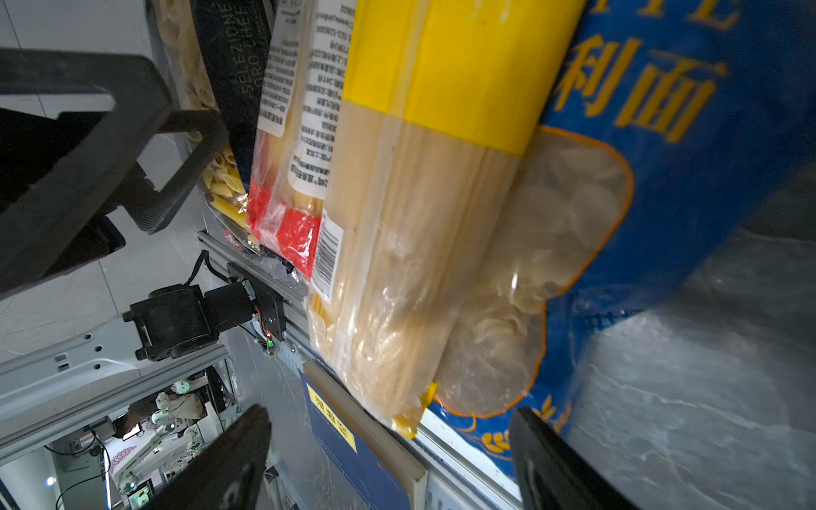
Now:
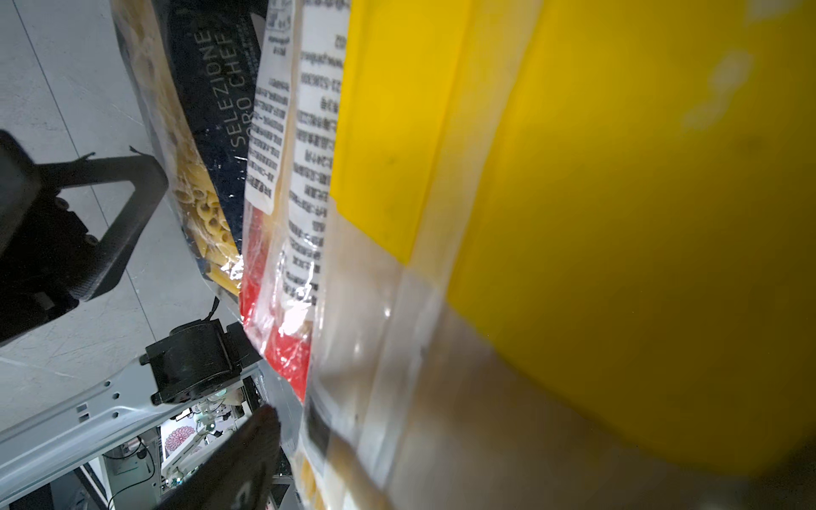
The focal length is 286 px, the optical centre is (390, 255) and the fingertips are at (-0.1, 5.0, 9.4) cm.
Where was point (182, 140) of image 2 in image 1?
[199, 87]
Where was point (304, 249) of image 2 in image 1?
[315, 142]
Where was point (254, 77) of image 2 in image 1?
[264, 41]
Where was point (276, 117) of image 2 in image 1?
[287, 66]
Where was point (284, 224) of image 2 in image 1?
[297, 133]
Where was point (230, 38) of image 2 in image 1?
[246, 10]
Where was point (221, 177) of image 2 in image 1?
[231, 117]
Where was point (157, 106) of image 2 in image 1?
[180, 60]
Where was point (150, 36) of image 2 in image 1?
[178, 4]
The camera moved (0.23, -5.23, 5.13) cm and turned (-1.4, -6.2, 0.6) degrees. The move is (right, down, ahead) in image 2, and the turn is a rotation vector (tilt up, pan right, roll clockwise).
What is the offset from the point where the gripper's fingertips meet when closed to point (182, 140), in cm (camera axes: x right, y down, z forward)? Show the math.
In image 1: (199, 87)
Lens distortion: small
Corrected for the turn = (199, 87) rotated by (1.4, 6.2, -0.6) degrees = (237, 90)
Shift in x = 237 - 182 = 55 px
Pixels from centre = 237 - 390 = -153 px
Depth = (focal length * move right - pixels from centre * move ahead) / shift = (286 * 0.23 - (-153) * 5.13) / 55 = (65.78 - (-784.89)) / 55 = 850.67 / 55 = 15.5 cm
Right of the camera: about -11.3 cm
Down from the camera: about -5.8 cm
Offset = (right, down, depth) - fingertips = (-11.3, -5.8, 15.5) - (-0.1, 5.0, 9.4) = (-11.2, -10.8, 6.1) cm
Is that point where the fingertips would close? no
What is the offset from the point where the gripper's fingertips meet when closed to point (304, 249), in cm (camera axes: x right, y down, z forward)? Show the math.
In image 1: (315, 142)
Lens distortion: small, but non-square pixels can throw off triangulation
Depth: about 8.9 cm
Right of the camera = (x - centre x) * depth / focal length = (304 - 390) * 8.9 / 286 = -2.7 cm
Down from the camera = (y - centre y) * depth / focal length = (249 - 255) * 8.9 / 286 = -0.2 cm
Offset = (right, down, depth) - fingertips = (-2.7, -0.2, 8.9) - (-0.1, 5.0, 9.4) = (-2.6, -5.2, -0.5) cm
Is that point where the fingertips would close? no
